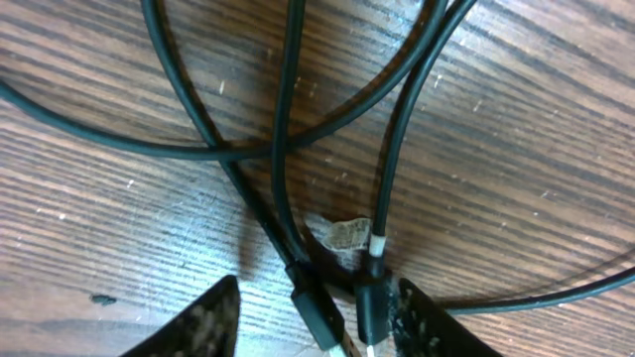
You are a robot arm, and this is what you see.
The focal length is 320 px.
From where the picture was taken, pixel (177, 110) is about 0.082 meters away.
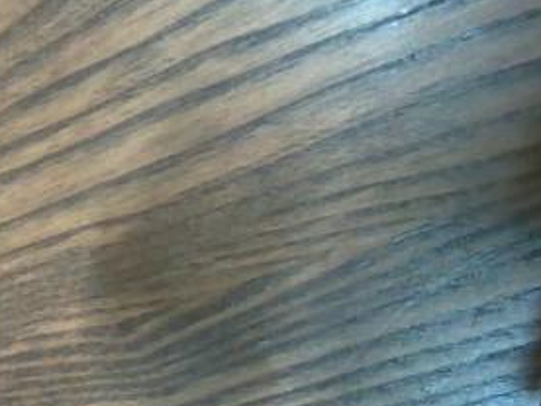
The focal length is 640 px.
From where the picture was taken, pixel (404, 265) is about 0.111 meters away.
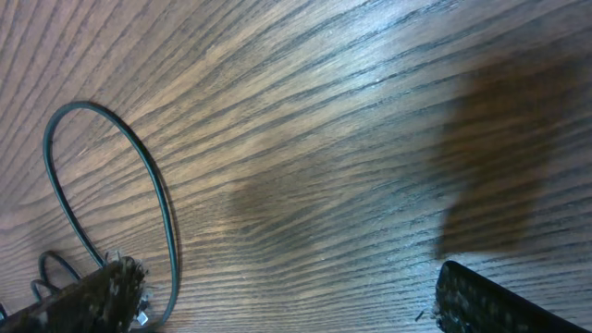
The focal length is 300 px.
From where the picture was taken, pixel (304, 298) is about 0.140 meters away.
